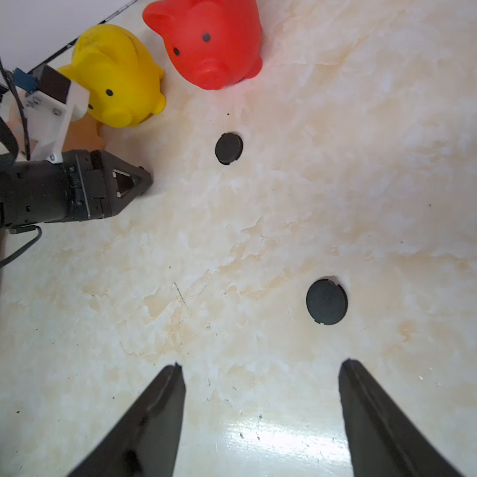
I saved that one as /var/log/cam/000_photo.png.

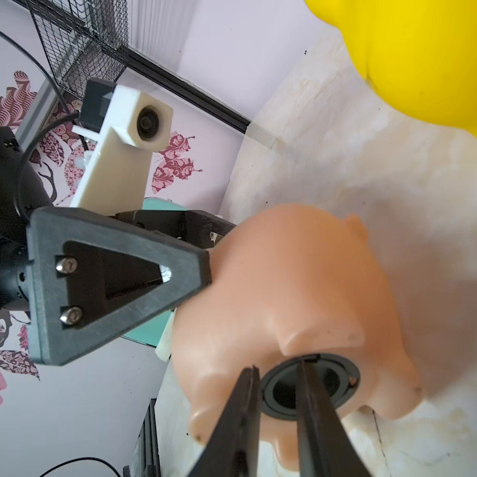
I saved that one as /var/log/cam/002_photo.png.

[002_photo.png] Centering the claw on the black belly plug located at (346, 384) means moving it 1.0 inches to the right and 0.3 inches down.
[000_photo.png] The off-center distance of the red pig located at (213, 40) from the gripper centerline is 1.9 inches to the left.
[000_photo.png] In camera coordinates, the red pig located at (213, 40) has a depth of 10.4 inches.
